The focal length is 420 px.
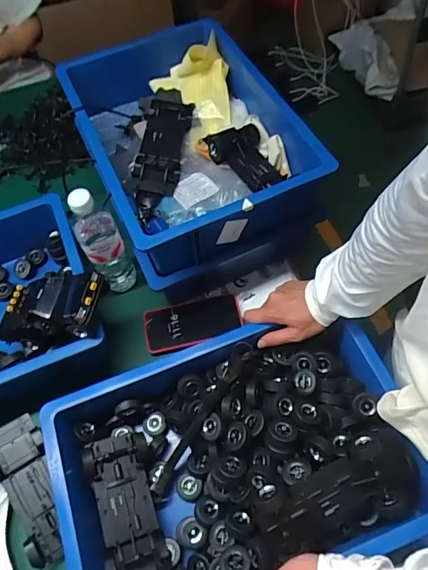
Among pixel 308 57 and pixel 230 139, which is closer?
pixel 230 139

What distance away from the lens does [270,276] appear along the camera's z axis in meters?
0.777

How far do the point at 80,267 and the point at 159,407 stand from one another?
0.871ft

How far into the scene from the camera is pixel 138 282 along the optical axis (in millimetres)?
780

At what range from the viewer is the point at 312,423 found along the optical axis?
0.550 m

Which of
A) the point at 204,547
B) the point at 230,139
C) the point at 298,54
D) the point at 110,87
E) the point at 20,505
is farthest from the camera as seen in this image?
the point at 298,54

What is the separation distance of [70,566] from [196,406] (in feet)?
0.780

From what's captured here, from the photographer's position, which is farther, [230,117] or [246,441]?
[230,117]

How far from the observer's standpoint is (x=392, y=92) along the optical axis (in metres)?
1.833

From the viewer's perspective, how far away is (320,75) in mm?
2106

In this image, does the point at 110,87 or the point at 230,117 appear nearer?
the point at 230,117

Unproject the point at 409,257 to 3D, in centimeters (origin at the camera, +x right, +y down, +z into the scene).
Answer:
(20.4, -2.8, 44.0)

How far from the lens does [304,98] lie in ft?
6.695

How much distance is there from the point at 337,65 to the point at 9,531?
7.386 feet

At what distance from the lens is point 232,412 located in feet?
1.887

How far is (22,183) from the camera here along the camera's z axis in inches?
38.04

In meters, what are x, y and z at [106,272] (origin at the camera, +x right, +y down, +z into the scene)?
(-0.182, -0.022, 0.719)

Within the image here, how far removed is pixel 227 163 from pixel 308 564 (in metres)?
0.572

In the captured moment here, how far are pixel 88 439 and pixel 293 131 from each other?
553mm

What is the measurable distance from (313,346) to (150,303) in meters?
0.296

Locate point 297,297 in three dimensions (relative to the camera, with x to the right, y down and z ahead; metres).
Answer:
(0.117, 0.018, 0.593)

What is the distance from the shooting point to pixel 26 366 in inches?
23.59

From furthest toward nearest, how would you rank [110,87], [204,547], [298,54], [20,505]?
[298,54]
[110,87]
[20,505]
[204,547]
